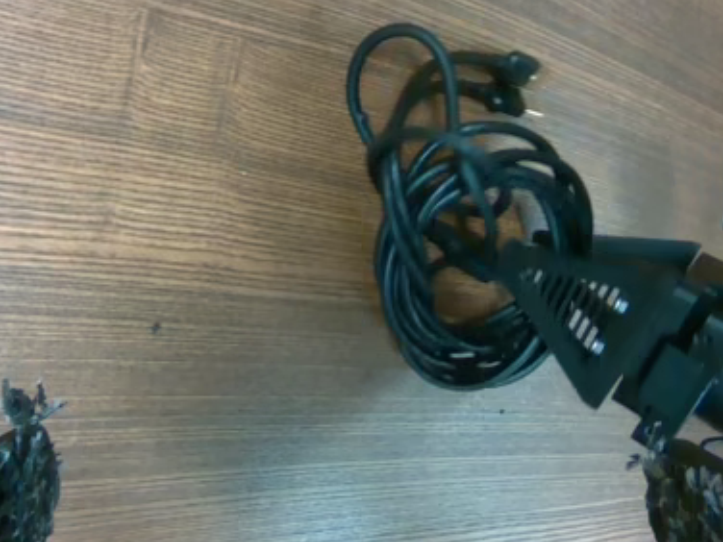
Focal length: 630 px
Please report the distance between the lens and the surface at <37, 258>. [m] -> 0.222 meters
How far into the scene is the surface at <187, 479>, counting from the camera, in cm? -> 26.8 centimeters
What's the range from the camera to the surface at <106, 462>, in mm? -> 250 millimeters
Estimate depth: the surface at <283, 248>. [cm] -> 26.8 centimeters
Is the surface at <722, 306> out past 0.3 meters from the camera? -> no
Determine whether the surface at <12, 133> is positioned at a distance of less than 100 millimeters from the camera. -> no
